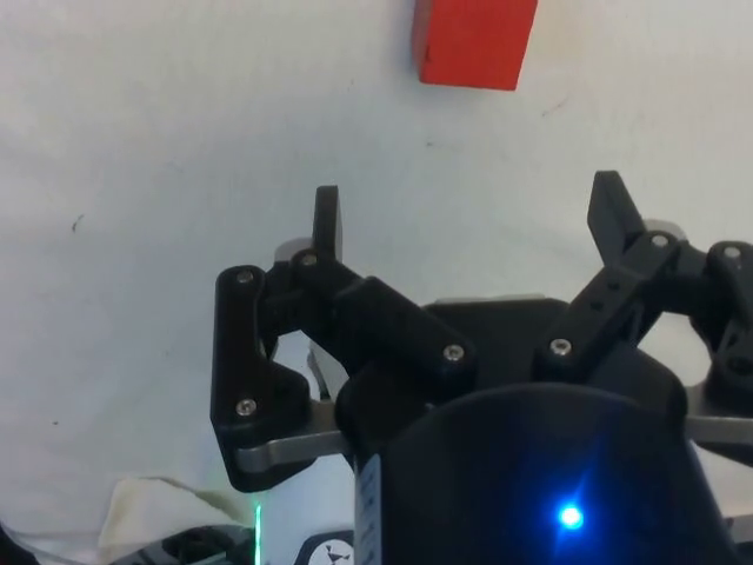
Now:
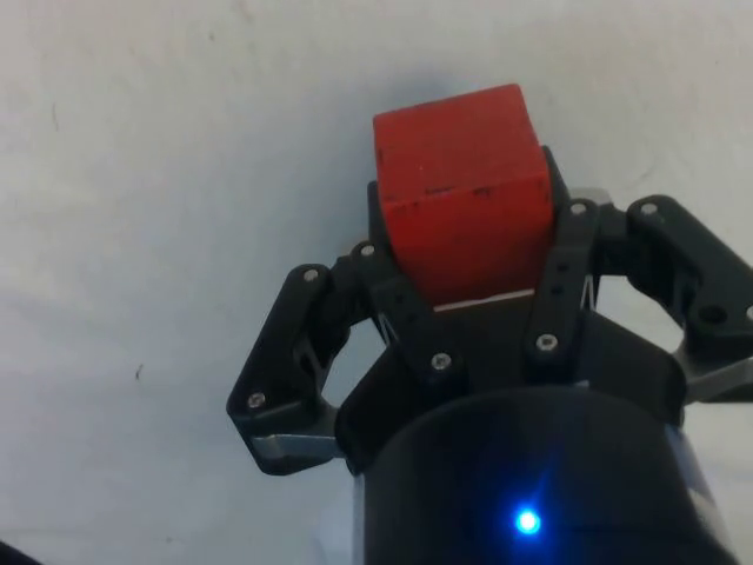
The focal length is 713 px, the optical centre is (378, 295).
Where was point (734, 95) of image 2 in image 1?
[636, 48]
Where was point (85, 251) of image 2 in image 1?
[59, 83]
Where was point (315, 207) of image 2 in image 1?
[285, 80]
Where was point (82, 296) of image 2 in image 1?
[43, 130]
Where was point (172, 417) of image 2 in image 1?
[97, 279]
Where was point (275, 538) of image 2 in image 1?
[166, 431]
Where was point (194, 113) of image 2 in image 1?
out of view
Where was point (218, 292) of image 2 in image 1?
[175, 150]
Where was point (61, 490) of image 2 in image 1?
out of view
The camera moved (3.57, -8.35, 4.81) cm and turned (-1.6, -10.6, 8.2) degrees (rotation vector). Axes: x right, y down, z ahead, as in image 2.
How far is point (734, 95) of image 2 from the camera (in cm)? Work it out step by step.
Match in image 1: (636, 48)
Lens distortion: small
Corrected for the turn = (636, 48) rotated by (1.6, 10.6, -8.2) degrees = (756, -45)
Shift in y = -45 - 95 = -140 px
Pixels from centre = -45 - 295 = -340 px
Depth = (focal length * move down - pixels from centre * move ahead) / shift = (713 * (-8.35) - (-340) * 4.81) / (-140) = (-5953.55 - (-1635.4)) / (-140) = -4318.15 / (-140) = 30.8 cm
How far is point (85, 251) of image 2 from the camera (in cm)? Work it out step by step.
Match in image 1: (59, 83)
Lens distortion: small
Corrected for the turn = (59, 83) rotated by (1.6, 10.6, -8.2) degrees = (179, 112)
Shift in y = 112 - 251 = -139 px
Pixels from centre = 112 - 295 = -183 px
Depth = (focal length * move down - pixels from centre * move ahead) / shift = (713 * (-8.35) - (-183) * 4.81) / (-139) = (-5953.55 - (-880.23)) / (-139) = -5073.32 / (-139) = 36.5 cm
